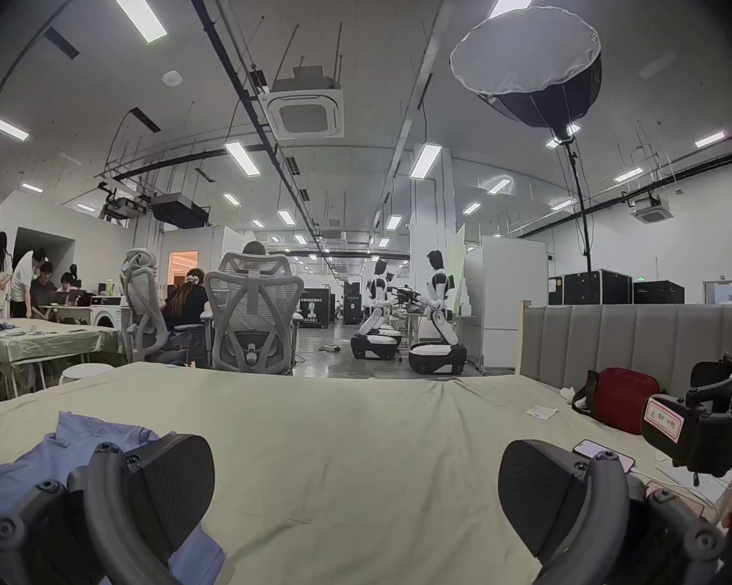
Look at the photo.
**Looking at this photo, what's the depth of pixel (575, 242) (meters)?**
About 5.500 m.

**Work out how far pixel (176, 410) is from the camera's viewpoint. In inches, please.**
About 22.0 in.

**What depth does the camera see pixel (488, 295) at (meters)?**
About 3.081 m.

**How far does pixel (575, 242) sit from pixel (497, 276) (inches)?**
About 189.1 in.

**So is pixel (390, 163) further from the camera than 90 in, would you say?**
Yes.

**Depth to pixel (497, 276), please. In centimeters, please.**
About 307.1 cm.

